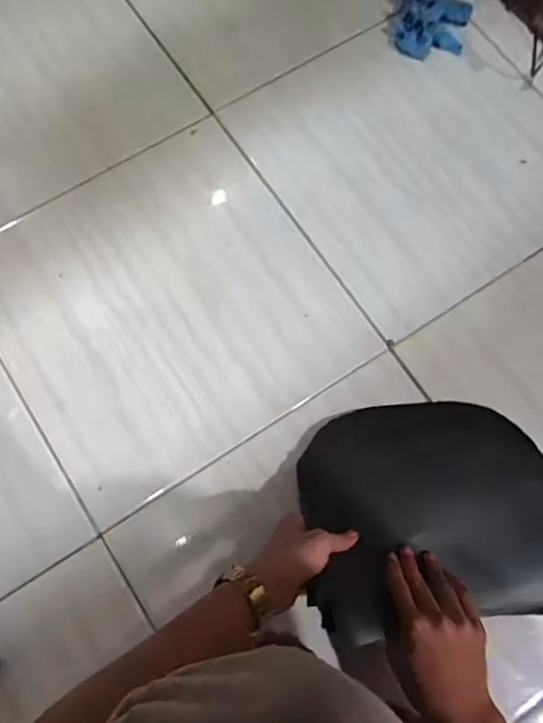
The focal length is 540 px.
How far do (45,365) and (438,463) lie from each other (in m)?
0.474

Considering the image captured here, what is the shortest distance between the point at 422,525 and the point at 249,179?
1.571ft

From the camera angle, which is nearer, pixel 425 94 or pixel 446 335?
pixel 446 335

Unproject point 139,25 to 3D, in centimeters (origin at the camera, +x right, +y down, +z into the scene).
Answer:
(-18.8, -47.3, 78.4)

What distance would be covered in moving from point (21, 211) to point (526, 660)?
2.620ft

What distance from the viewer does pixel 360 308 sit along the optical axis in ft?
2.206

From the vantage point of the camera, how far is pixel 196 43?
794 millimetres

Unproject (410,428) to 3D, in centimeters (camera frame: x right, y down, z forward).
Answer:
(16.2, 8.0, 63.4)

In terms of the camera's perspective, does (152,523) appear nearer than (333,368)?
Yes

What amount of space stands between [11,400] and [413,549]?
1.591 ft

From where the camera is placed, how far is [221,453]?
2.012ft

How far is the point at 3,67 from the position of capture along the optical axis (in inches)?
29.11

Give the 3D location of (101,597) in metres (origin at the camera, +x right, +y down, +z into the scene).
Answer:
(-0.183, 0.255, 0.555)

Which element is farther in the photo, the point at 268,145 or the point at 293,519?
the point at 268,145

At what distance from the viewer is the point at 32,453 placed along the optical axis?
0.593 m

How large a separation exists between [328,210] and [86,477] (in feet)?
1.466

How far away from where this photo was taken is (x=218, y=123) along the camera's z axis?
0.742 metres

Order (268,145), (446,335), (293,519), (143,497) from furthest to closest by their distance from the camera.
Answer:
(268,145), (446,335), (143,497), (293,519)

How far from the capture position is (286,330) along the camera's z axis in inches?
25.81

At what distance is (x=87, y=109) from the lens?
2.396 feet

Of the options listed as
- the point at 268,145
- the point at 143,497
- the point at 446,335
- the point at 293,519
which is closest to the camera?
the point at 293,519

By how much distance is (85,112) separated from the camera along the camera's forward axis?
28.66 inches

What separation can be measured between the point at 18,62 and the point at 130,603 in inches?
28.32
